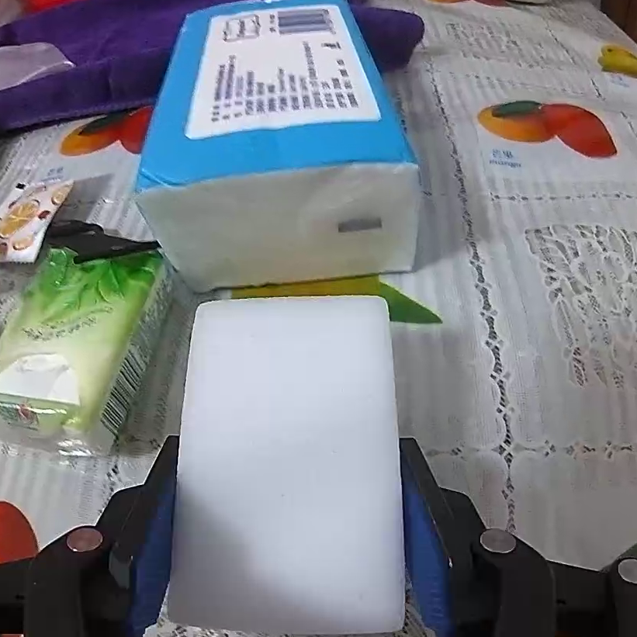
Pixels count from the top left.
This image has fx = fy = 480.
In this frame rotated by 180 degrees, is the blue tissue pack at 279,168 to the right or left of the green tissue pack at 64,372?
left
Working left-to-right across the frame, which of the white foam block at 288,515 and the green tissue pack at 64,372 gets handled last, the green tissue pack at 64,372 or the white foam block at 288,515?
the white foam block
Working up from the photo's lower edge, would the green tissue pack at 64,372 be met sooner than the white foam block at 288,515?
no
